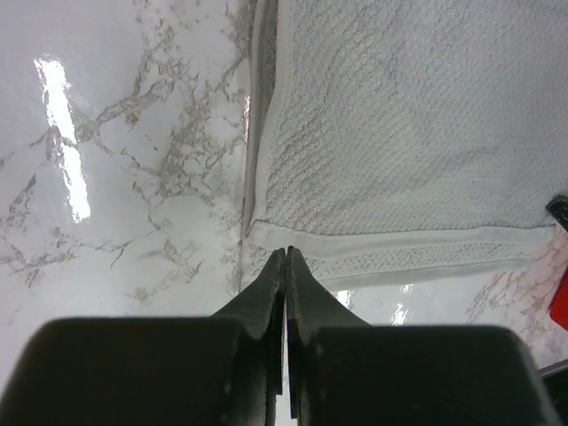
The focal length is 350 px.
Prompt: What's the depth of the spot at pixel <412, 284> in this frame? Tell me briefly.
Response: The spot at pixel <412, 284> is at a depth of 10.1 in.

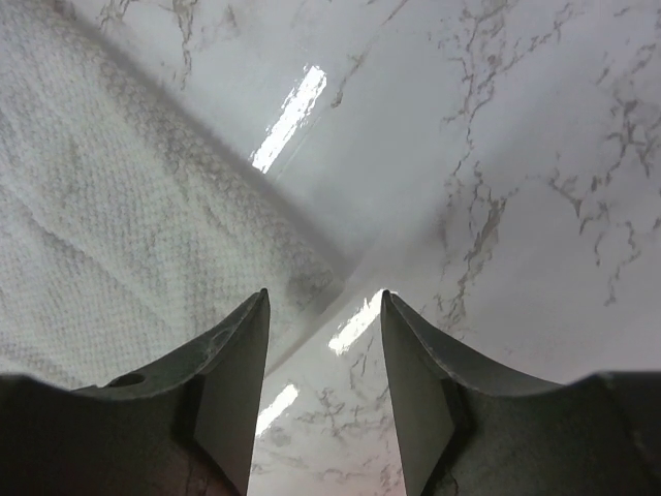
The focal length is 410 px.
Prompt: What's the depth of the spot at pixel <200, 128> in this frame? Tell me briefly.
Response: The spot at pixel <200, 128> is at a depth of 6.9 in.

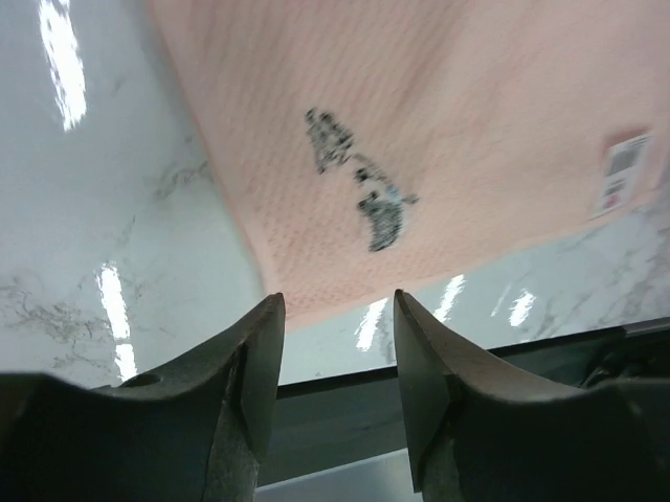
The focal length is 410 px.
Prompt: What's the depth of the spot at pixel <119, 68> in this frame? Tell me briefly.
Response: The spot at pixel <119, 68> is at a depth of 5.2 in.

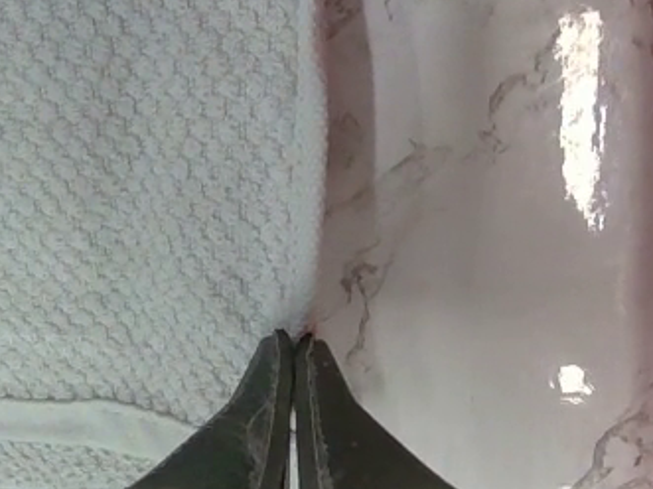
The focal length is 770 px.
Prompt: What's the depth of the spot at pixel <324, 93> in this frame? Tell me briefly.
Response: The spot at pixel <324, 93> is at a depth of 5.6 in.

